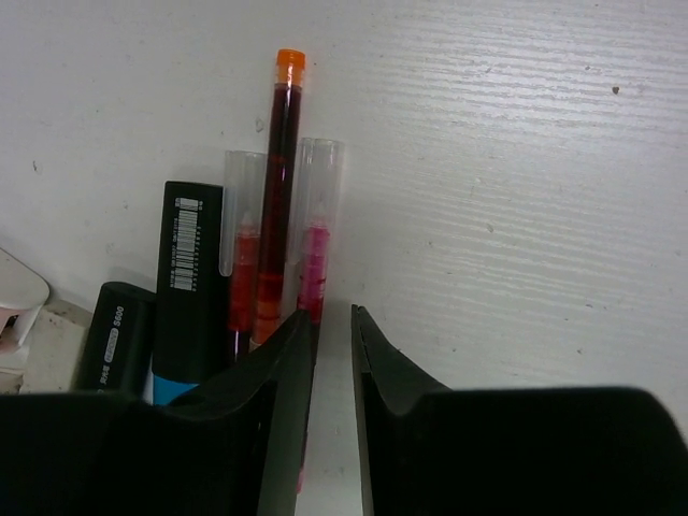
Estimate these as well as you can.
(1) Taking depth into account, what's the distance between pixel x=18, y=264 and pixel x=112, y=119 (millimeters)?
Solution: 72
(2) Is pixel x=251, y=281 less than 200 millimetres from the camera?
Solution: yes
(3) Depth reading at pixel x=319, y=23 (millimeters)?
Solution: 140
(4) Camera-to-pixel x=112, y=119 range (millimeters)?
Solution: 154
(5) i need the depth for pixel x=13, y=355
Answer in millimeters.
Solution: 179
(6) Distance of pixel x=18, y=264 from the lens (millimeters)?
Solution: 169
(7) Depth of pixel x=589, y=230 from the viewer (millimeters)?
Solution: 144
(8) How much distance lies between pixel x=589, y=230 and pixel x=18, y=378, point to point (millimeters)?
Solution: 232
